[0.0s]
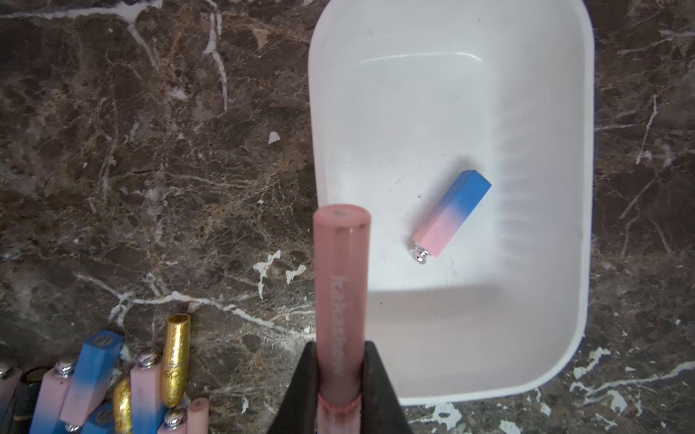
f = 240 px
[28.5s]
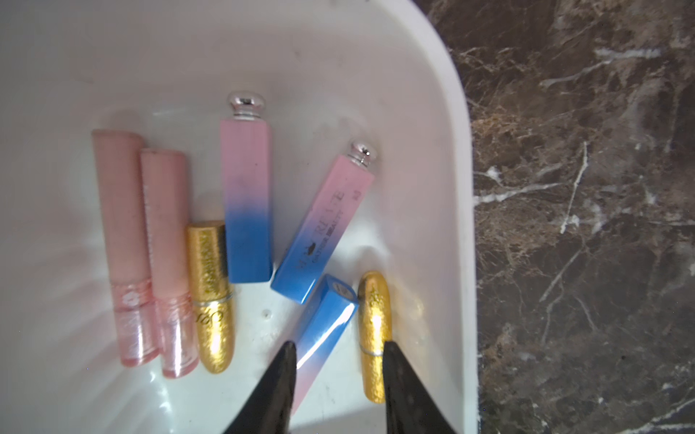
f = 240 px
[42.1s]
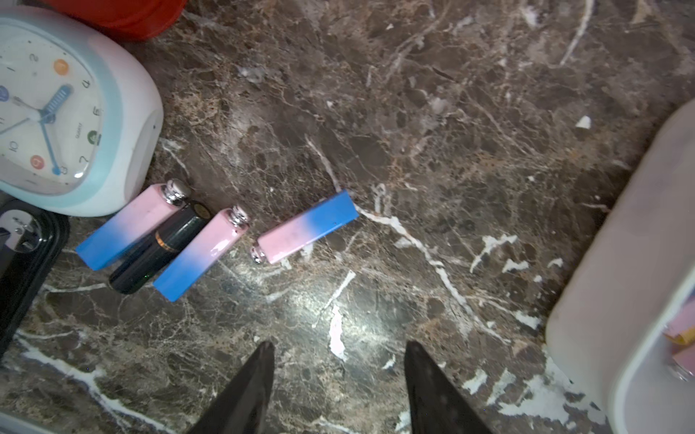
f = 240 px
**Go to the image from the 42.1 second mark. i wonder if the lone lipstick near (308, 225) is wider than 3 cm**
nope

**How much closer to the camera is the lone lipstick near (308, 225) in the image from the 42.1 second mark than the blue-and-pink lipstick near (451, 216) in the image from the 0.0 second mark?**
2.6 cm

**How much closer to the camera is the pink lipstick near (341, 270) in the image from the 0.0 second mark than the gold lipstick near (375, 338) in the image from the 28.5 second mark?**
6.6 cm

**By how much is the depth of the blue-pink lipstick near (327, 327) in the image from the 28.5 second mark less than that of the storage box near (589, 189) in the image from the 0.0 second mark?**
2.3 cm

